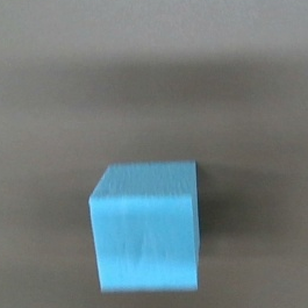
distance from the blue block at (144, 227) to the spot at pixel (114, 106) is roughly 88 millimetres
The spot at pixel (250, 209) lies at a distance from the spot at pixel (72, 223) of about 131 millimetres.
Seen from the camera, the blue block at (144, 227) lies at a depth of 264 millimetres.
In camera coordinates, the spot at pixel (72, 223) has a depth of 338 millimetres.
From the camera's viewpoint, the farther of the spot at pixel (108, 221) and the spot at pixel (114, 106) is the spot at pixel (114, 106).
The spot at pixel (250, 209) appears at a camera distance of 321 millimetres.
